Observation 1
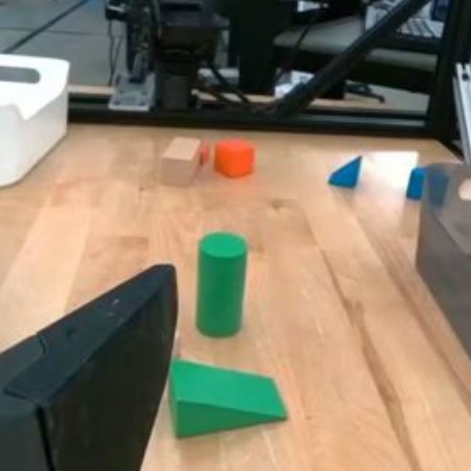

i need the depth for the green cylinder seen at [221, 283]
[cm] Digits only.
32.7
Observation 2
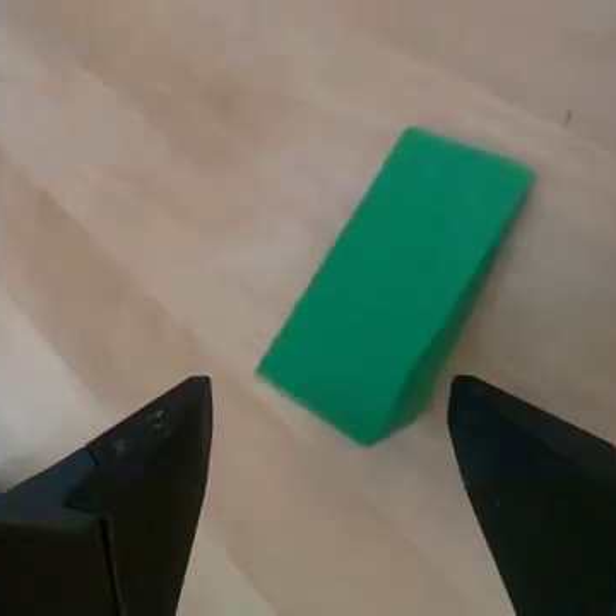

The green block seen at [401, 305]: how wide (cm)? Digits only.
3.2
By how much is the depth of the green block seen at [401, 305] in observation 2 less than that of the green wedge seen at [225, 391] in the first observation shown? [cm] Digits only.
17.3
